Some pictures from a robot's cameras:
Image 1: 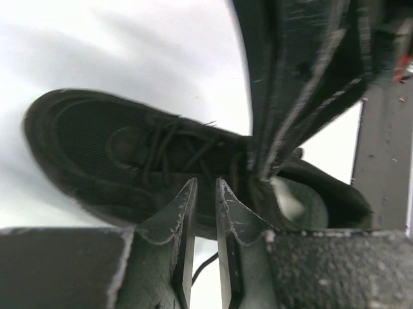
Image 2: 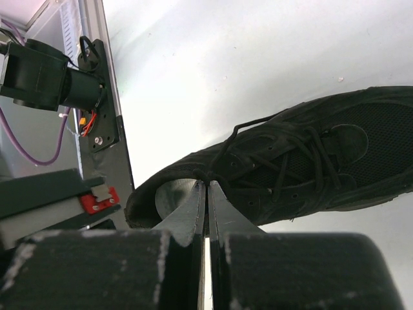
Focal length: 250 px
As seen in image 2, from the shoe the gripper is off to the left.
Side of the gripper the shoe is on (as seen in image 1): left
